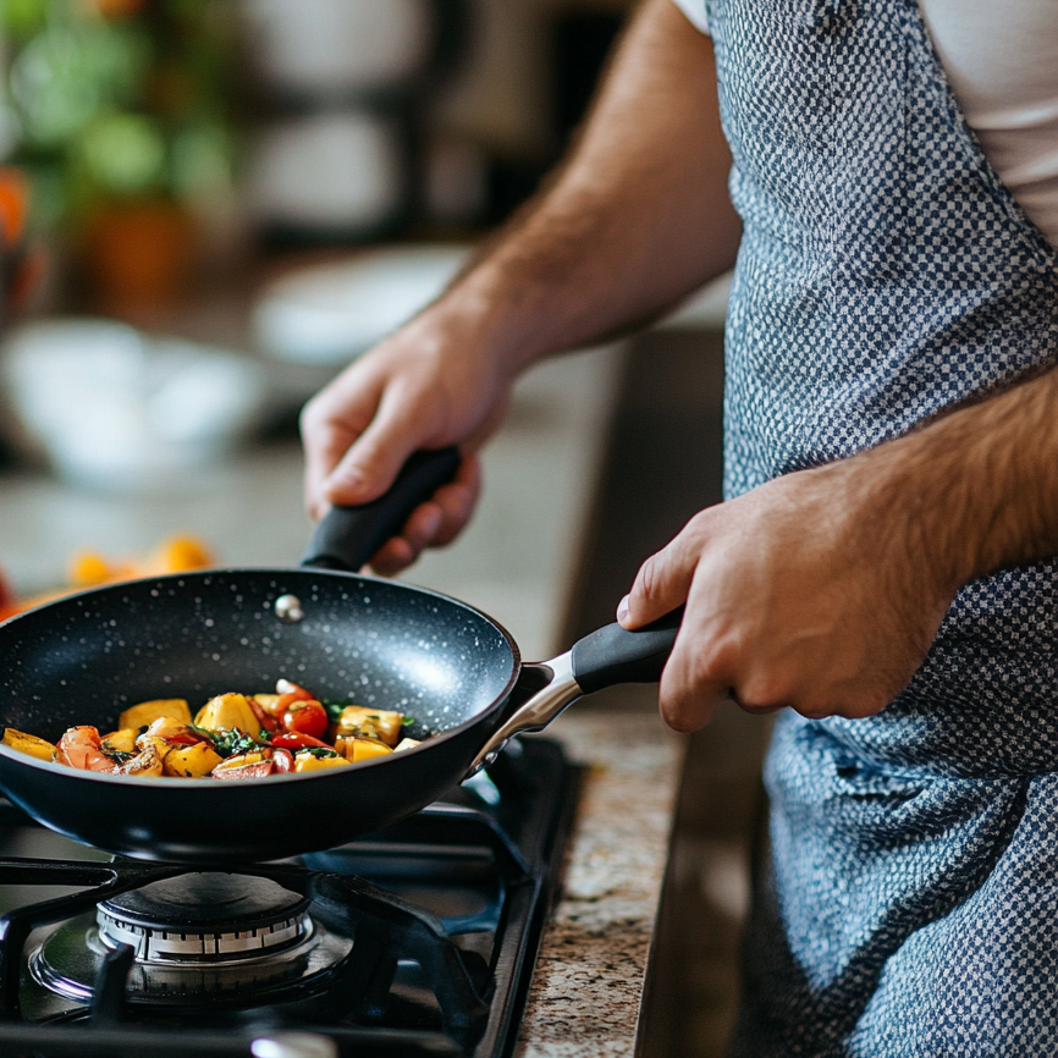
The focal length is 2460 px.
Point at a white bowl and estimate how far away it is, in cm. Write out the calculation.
Location: (126, 400)
Edge pixels: (1, 385), (257, 417)
Size in the image = sqrt((257 - 1)^2 + (417 - 385)^2) = 258 px
True size ≈ 17.3 cm
Distance = focal length * true size / size in the image = 2460 * 17.3 / 258 = 165.0 cm
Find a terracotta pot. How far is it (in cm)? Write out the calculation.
Location: (137, 254)
Edge pixels: (104, 308), (171, 202)
Size in the image = sqrt((171 - 104)^2 + (308 - 202)^2) = 125 px
True size ≈ 11.5 cm
Distance = focal length * true size / size in the image = 2460 * 11.5 / 125 = 226.3 cm
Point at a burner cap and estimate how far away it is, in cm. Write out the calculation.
Location: (204, 919)
Edge pixels: (99, 921), (307, 914)
Size in the image = sqrt((307 - 99)^2 + (921 - 914)^2) = 208 px
True size ≈ 7.7 cm
Distance = focal length * true size / size in the image = 2460 * 7.7 / 208 = 91.1 cm
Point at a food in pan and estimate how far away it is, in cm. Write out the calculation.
Location: (227, 736)
Edge pixels: (6, 744), (412, 721)
Size in the image = sqrt((412 - 6)^2 + (744 - 721)^2) = 407 px
True size ≈ 15.5 cm
Distance = focal length * true size / size in the image = 2460 * 15.5 / 407 = 93.7 cm
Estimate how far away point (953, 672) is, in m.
0.96
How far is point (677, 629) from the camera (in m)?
0.90
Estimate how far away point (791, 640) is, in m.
0.87
